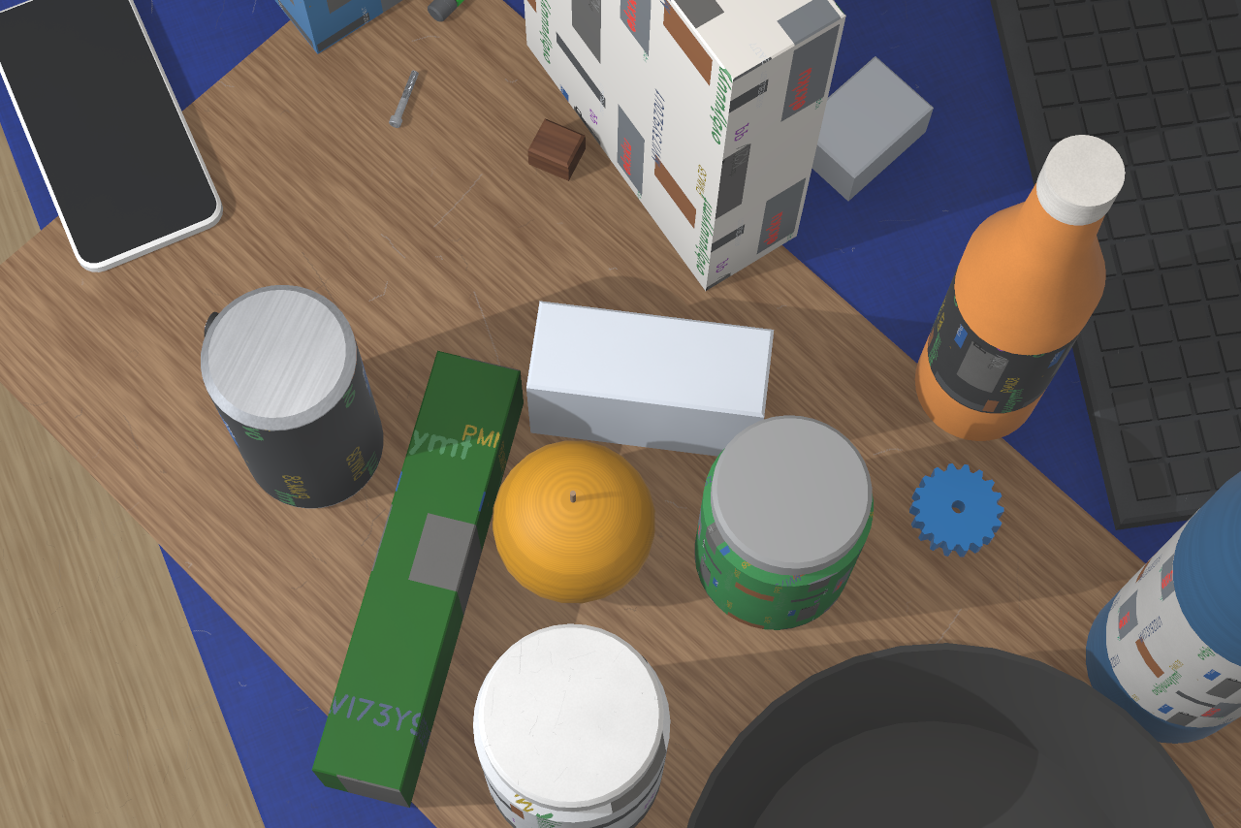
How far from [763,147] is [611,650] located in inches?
9.02

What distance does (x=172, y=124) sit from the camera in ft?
3.31

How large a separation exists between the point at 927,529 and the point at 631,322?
6.71 inches

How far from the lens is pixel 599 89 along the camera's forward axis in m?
0.96

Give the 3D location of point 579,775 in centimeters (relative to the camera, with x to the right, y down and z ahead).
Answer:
(-1.6, 14.3, 79.3)

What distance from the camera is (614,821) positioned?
0.83 meters

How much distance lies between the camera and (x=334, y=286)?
98.9 cm

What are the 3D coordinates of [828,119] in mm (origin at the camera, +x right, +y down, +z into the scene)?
(103, -146, 993)

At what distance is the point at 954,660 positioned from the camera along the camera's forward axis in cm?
89.0

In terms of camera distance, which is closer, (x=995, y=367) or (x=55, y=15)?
(x=995, y=367)

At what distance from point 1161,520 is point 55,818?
1.11 meters

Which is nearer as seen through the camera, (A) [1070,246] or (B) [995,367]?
(A) [1070,246]

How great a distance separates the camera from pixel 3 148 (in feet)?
6.35

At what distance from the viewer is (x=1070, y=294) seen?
0.82m

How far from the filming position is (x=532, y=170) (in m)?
1.01

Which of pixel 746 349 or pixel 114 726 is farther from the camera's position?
pixel 114 726

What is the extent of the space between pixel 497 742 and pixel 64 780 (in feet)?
3.44
